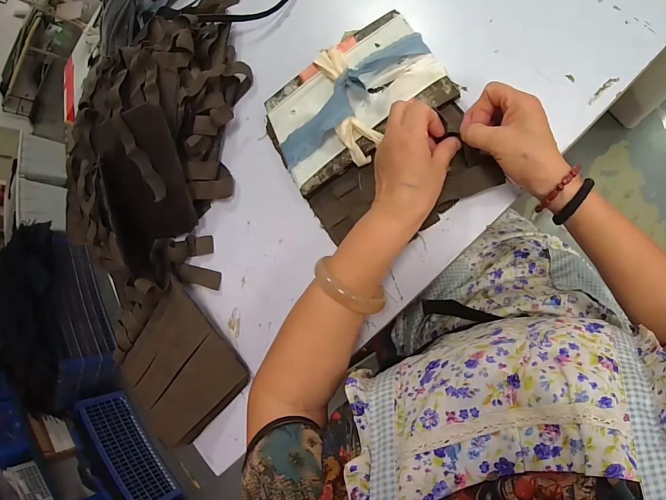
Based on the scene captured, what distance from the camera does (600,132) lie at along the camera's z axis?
2.528ft

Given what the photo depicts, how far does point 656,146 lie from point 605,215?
3.109ft

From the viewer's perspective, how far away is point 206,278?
0.497m

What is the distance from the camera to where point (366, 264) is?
0.998 feet

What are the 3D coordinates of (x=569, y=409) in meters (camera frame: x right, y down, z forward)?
(0.136, 0.098, 0.165)

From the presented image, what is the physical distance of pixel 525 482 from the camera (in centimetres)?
15.4

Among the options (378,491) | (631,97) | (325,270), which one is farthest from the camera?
(631,97)

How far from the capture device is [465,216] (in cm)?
32.6

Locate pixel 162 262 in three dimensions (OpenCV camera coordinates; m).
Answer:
(-0.271, 0.018, 0.520)

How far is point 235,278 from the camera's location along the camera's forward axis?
469 millimetres

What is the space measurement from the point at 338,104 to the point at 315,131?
39 mm

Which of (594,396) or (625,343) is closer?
(594,396)

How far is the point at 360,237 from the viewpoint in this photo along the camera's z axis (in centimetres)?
30.8

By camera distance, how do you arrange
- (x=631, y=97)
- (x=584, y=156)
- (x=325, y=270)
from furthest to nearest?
(x=584, y=156)
(x=631, y=97)
(x=325, y=270)

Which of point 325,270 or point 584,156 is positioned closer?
point 325,270

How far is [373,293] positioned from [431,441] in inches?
5.64

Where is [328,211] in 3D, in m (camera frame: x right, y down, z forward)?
(-0.006, -0.042, 0.399)

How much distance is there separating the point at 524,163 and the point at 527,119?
0.037m

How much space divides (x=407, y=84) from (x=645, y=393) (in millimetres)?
348

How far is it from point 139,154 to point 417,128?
364 millimetres

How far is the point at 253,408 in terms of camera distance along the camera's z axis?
1.010 ft

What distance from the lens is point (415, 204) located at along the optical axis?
0.294 meters

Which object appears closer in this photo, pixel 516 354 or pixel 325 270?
pixel 516 354
